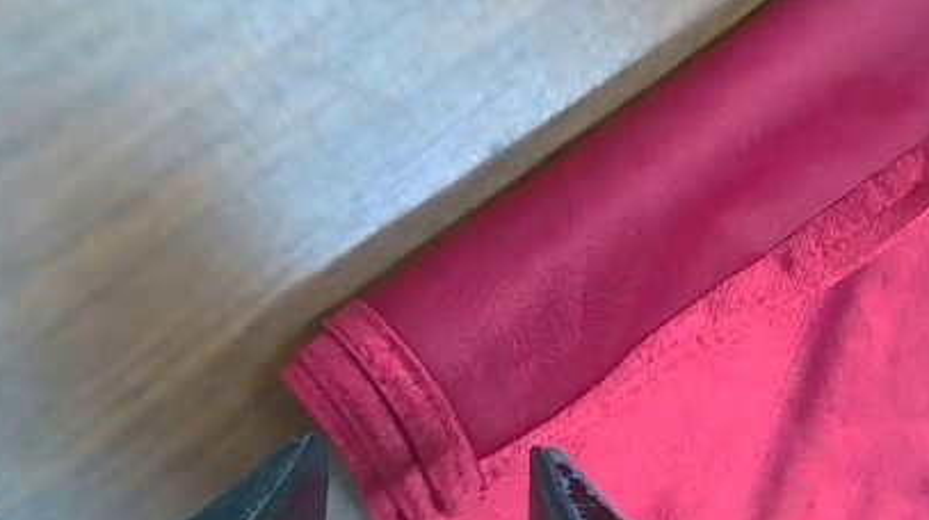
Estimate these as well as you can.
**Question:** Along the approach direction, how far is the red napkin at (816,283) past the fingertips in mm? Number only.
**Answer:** 71

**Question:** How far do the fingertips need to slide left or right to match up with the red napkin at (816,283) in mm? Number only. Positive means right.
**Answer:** +94

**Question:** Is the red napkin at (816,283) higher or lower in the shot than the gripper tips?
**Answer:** higher

